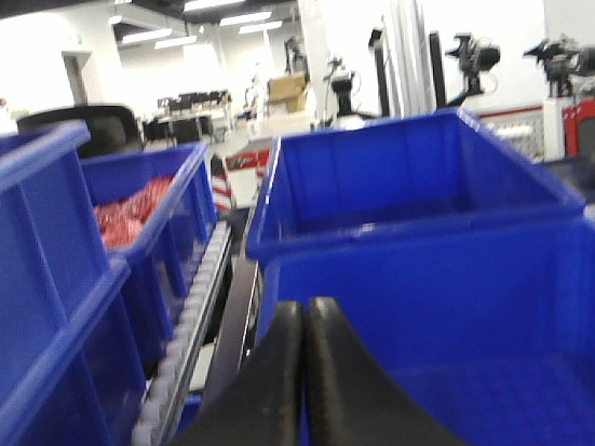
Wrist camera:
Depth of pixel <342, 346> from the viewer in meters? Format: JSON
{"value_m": 0.095}

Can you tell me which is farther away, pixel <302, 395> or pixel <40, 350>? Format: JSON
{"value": "pixel <40, 350>"}

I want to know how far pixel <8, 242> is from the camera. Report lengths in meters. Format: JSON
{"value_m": 0.400}

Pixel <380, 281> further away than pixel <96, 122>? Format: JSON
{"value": false}

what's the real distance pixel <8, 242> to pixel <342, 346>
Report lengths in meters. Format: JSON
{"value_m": 0.377}

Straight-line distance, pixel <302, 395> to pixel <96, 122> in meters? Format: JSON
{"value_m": 1.350}

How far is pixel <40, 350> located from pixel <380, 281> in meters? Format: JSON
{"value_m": 0.313}

